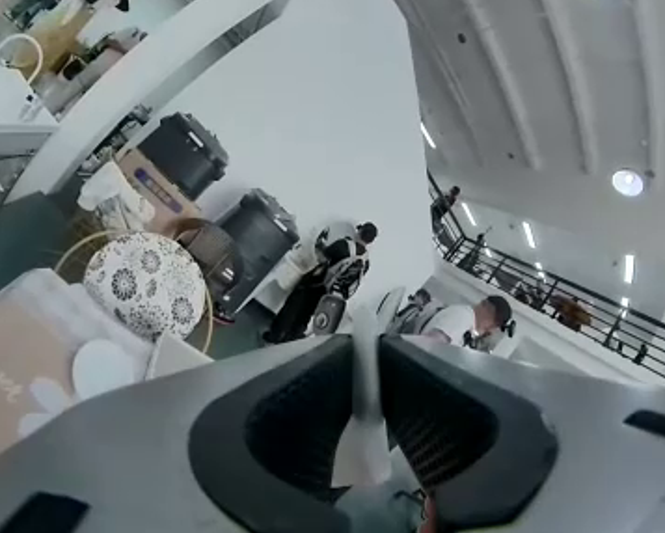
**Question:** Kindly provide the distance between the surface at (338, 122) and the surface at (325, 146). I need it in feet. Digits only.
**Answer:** 1.0

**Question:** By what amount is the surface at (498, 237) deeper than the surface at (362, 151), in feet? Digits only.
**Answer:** 12.4

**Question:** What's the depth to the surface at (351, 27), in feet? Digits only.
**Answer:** 7.6

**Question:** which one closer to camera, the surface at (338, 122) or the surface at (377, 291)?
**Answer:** surface at (338, 122)

